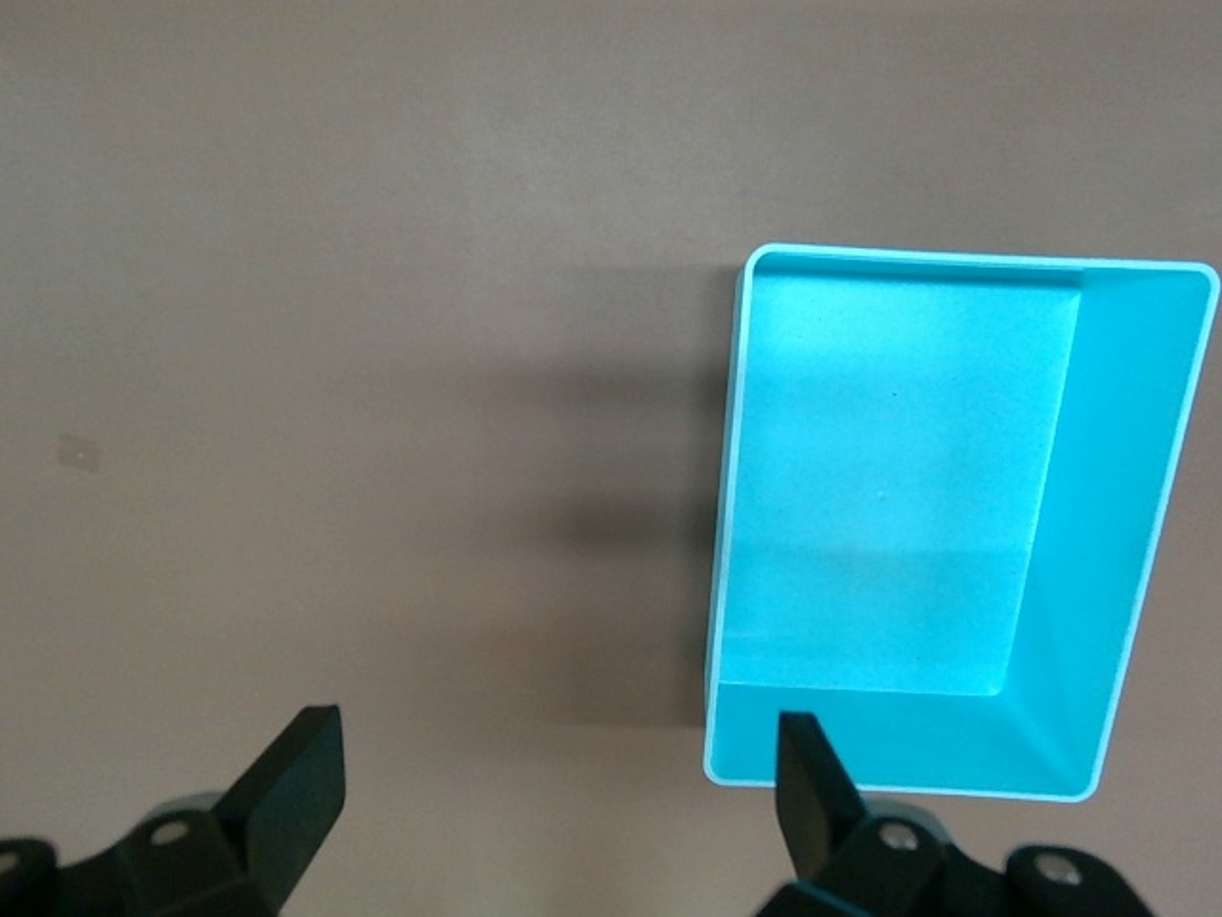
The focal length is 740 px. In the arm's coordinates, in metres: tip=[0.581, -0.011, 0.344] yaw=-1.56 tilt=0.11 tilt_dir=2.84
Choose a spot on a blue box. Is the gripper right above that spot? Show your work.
Blue box: at (1127, 535)
Spot straight below the gripper: (612, 435)
Error right in the image ≈ 0.305 m
Error up in the image ≈ -0.047 m
Image right, in the arm's axes = (cos(yaw), sin(yaw)) = (cos(-1.56), sin(-1.56)) = (0.011, -1.000)
Image up, in the arm's axes = (-sin(yaw), cos(yaw)) = (1.000, 0.011)
Move = error right × image right + error up × image up = 0.305 × (0.011, -1.000) + (-0.047) × (1.000, 0.011) = (-0.044, -0.306) m
New position = tip + move = (0.581, -0.011) + (-0.044, -0.306) = (0.537, -0.317) m
Distance to move = √((-0.044)² + (-0.306)²) = 0.309 m
Lined up (within 0.02 m)? 0.309 ≥ 0.02, so no
